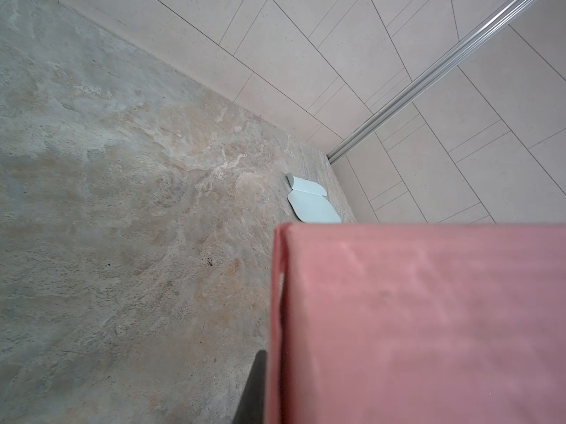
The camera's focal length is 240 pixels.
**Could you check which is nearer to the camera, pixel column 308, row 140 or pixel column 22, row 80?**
pixel column 22, row 80

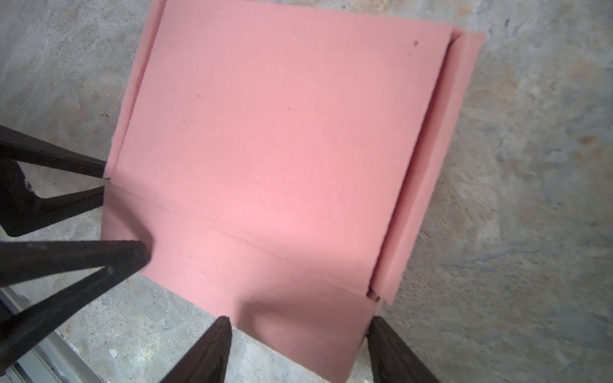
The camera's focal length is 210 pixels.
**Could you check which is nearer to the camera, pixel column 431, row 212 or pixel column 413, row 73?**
pixel column 413, row 73

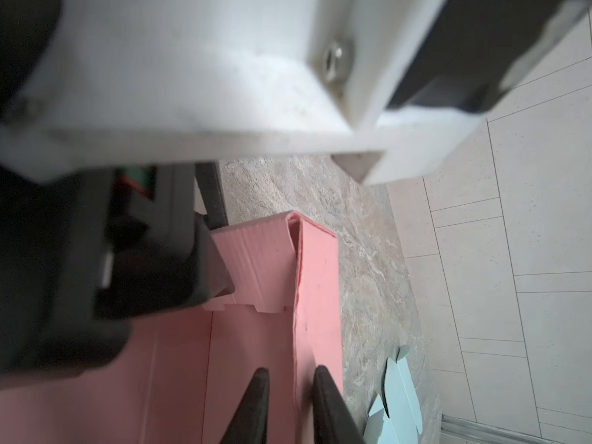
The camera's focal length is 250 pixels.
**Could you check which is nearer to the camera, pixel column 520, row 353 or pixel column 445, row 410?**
pixel column 520, row 353

